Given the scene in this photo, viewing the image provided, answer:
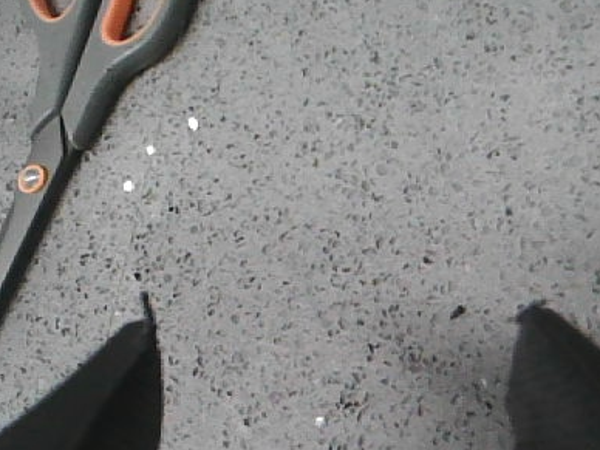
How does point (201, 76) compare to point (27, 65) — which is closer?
point (201, 76)

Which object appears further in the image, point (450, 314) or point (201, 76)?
point (201, 76)

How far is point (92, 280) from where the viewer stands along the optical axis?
263 mm

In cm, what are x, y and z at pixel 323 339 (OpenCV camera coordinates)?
(0.7, 3.4, 22.8)

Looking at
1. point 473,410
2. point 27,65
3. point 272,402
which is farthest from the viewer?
point 27,65

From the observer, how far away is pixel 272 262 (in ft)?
0.79

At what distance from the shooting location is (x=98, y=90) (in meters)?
0.27

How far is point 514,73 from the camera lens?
0.23 meters

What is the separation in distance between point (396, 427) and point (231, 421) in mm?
50

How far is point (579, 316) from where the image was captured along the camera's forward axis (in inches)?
8.02

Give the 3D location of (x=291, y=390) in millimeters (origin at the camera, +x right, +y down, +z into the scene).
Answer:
(-2, 48, 227)

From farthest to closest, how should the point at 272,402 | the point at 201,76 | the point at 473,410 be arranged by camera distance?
1. the point at 201,76
2. the point at 272,402
3. the point at 473,410

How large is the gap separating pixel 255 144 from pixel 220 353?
69 mm

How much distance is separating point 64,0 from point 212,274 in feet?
0.45

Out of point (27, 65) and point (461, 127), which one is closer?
point (461, 127)

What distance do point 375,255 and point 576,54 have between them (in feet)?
0.28

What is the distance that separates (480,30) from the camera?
0.24 meters

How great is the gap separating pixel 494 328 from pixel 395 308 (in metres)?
0.03

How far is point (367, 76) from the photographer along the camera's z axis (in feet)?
0.81

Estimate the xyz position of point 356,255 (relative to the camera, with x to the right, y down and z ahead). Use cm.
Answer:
(1.7, 0.9, 23.1)

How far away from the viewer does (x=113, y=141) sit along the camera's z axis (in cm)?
27.8

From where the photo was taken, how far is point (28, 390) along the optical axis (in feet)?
0.85

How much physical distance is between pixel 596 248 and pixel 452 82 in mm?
68
